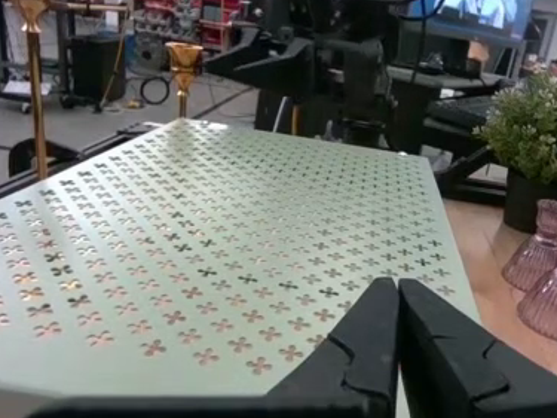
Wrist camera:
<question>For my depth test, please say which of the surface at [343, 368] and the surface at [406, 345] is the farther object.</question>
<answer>It would be the surface at [406, 345].</answer>
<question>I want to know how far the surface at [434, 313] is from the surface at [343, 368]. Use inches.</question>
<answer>Close to 1.0in.</answer>
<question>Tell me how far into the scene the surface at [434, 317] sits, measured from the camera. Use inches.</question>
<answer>The depth is 3.2in.</answer>
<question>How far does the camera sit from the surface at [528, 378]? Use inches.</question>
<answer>2.3in, roughly.</answer>
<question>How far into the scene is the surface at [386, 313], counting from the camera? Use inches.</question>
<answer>That's 3.3in.</answer>
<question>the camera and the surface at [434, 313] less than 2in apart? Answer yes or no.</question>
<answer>No</answer>
